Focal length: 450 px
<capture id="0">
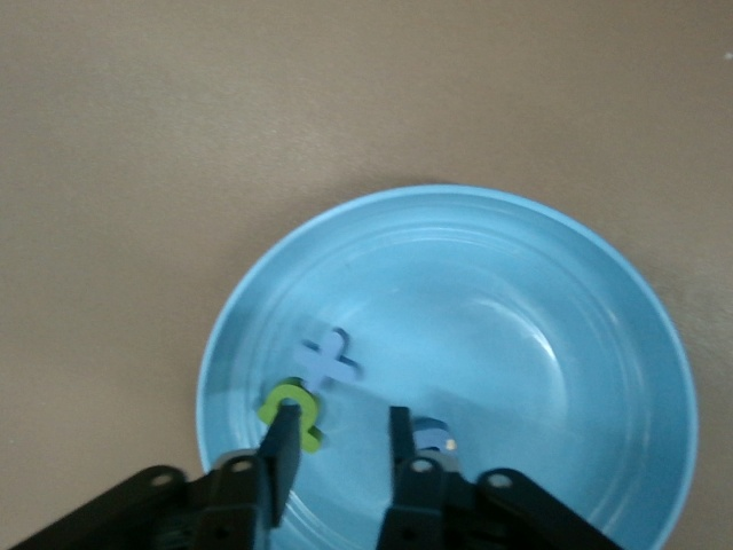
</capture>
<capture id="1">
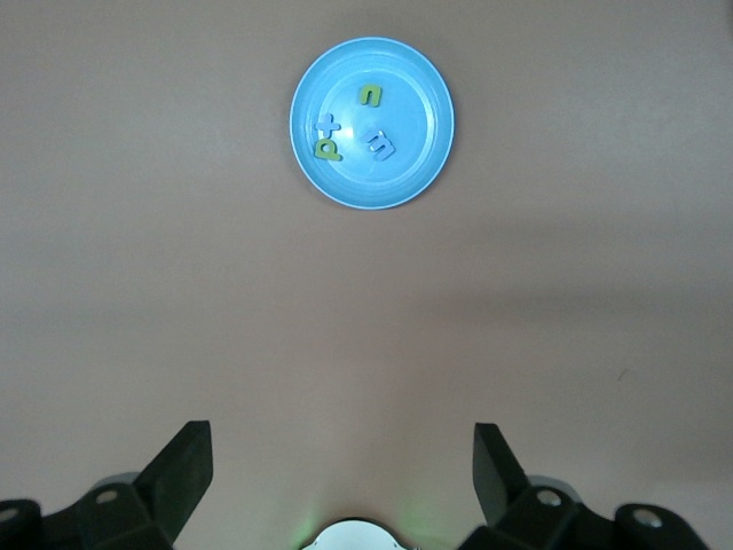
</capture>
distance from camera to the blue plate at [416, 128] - 0.551 m
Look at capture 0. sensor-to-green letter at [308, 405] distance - 0.197 m
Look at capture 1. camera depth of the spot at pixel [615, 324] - 0.600 m
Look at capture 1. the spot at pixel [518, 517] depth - 0.098 m
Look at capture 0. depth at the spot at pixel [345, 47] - 0.185 m
